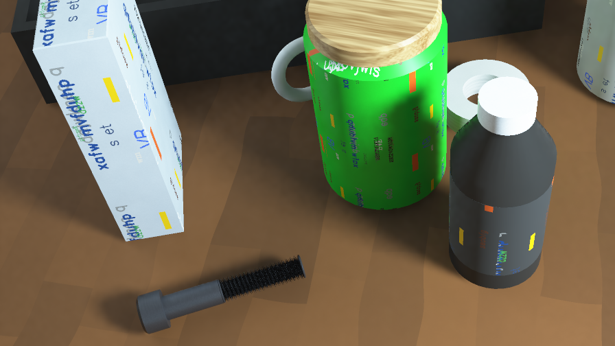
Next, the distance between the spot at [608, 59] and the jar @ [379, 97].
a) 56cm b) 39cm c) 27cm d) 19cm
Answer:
d
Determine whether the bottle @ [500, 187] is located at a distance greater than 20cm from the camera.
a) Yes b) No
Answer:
a
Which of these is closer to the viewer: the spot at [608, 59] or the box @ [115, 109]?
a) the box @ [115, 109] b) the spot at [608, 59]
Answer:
a
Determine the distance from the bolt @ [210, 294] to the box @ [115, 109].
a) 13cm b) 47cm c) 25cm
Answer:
a
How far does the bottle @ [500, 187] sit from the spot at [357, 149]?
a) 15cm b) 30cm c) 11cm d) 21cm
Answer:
c
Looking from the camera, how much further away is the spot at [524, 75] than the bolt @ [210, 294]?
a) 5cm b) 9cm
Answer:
b
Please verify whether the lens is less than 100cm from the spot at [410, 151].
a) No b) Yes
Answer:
b
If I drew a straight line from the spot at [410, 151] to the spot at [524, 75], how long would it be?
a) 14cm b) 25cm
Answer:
a
